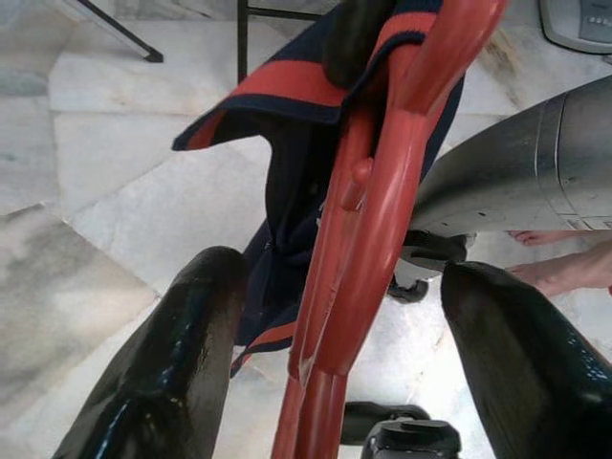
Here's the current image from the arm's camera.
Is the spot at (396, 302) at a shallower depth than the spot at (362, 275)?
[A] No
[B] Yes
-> A
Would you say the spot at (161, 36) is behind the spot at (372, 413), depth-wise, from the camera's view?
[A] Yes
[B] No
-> A
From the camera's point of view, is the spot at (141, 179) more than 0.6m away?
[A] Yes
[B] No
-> A
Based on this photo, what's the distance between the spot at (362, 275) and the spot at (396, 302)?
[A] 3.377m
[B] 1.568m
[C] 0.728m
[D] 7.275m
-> C
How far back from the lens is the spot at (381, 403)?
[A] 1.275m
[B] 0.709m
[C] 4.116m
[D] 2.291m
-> B
